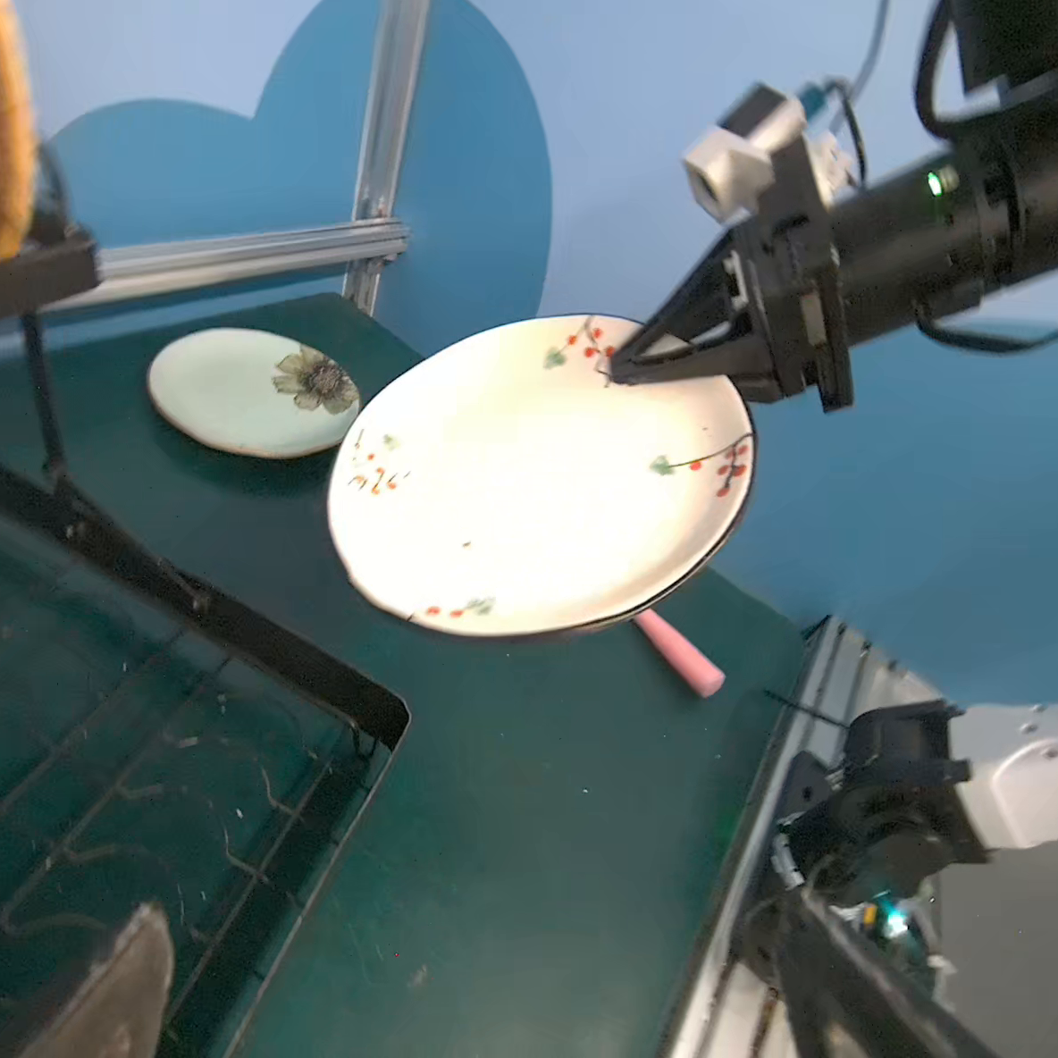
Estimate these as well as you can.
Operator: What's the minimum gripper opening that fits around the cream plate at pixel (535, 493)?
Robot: 18.9 centimetres
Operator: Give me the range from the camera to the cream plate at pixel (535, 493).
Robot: 28.8 centimetres
